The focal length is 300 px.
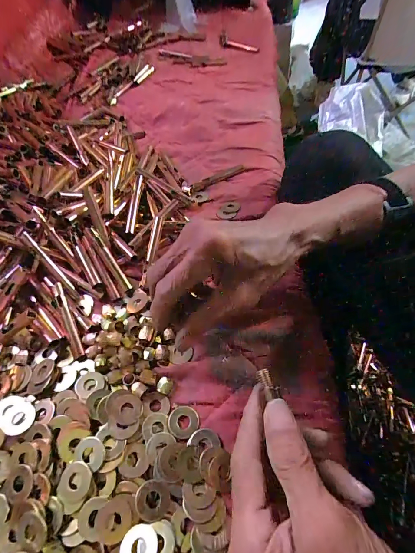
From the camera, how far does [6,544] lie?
205 mm

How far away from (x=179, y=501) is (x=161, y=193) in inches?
12.72

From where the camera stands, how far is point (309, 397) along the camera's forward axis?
26.2 centimetres

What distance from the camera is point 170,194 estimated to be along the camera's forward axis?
0.397m

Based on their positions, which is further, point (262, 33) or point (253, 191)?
point (262, 33)

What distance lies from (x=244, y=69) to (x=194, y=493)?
835mm

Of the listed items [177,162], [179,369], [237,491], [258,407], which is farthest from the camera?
[177,162]

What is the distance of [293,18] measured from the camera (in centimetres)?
131.4

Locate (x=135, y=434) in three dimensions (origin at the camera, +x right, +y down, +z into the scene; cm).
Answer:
(-5.7, 12.6, 24.0)

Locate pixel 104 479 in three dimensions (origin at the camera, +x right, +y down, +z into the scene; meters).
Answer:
(-0.076, 0.151, 0.224)

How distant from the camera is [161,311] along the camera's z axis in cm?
23.2

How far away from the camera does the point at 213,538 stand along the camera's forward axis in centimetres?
20.4

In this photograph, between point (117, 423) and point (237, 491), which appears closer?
point (237, 491)

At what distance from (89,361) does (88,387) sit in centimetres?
2.6

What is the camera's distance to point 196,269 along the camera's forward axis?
21.3 centimetres

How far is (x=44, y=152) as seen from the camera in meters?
0.468

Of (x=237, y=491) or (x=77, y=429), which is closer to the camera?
(x=237, y=491)

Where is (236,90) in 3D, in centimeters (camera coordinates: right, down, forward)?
(5.6, -35.9, 58.2)

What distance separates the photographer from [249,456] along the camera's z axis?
0.179 m

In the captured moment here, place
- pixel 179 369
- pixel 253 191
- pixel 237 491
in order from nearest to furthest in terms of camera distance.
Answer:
1. pixel 237 491
2. pixel 179 369
3. pixel 253 191

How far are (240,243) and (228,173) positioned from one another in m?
0.253

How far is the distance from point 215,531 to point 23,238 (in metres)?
0.310

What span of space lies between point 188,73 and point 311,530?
72.1 centimetres
